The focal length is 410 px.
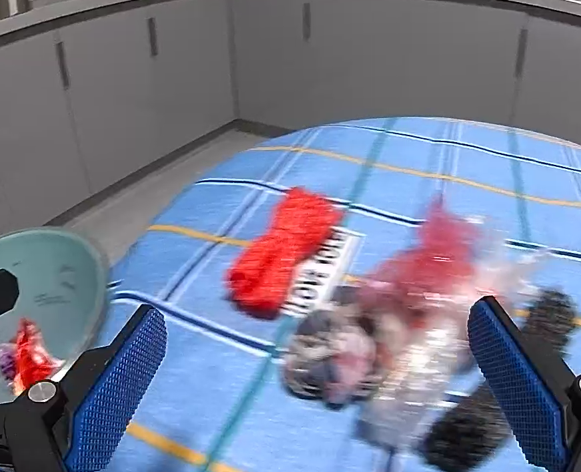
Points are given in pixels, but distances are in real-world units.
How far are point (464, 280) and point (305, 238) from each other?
10.9cm

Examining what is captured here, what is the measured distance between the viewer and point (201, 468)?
6.60 inches

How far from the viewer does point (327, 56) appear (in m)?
1.508

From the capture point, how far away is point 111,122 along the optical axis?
136.7 cm

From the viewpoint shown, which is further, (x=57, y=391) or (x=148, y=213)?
(x=148, y=213)

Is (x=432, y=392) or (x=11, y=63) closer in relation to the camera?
(x=432, y=392)

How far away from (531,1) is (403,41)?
0.487 metres

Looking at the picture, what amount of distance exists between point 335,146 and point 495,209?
0.180m

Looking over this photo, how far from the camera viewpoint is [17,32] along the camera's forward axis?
0.921 m

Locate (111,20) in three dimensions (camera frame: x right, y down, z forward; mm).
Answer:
(-636, -725, 1188)

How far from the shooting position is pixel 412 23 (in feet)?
4.091

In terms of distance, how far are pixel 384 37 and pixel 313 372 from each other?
141.3 cm

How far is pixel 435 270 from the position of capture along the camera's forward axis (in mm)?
205

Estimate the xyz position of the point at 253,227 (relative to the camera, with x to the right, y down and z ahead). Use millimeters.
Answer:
(-29, -6, 324)

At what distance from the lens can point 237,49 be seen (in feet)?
5.656

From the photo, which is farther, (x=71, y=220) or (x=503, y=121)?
(x=71, y=220)

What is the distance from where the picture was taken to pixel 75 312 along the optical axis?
1.324 ft
